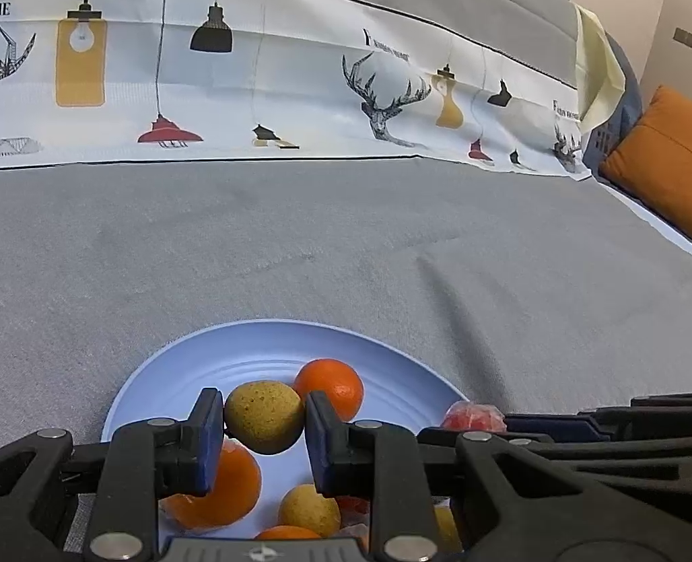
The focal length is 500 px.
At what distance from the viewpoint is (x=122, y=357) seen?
25.6cm

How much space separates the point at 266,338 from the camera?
278mm

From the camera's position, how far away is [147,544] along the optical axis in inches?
2.29

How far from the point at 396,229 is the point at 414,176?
7.86 inches

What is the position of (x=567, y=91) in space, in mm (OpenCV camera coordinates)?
(573, -465, 1111)

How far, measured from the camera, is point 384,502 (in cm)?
7.5

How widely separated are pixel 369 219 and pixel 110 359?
32.5cm

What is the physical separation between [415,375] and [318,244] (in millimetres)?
182

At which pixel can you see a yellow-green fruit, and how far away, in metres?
[264,402], 0.141 metres

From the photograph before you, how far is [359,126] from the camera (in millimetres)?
760

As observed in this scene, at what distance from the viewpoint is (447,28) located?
0.81 meters

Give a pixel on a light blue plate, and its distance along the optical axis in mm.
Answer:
[214, 345], 257 mm

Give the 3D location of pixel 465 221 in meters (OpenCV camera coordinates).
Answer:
(0.148, -0.073, 0.603)

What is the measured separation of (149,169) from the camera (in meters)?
0.47

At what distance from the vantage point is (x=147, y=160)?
484 mm

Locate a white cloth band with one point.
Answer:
(160, 66)

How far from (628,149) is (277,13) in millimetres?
1217

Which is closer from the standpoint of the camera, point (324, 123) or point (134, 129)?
point (134, 129)

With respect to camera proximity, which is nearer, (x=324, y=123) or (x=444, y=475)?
(x=444, y=475)

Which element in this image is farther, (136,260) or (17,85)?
(17,85)
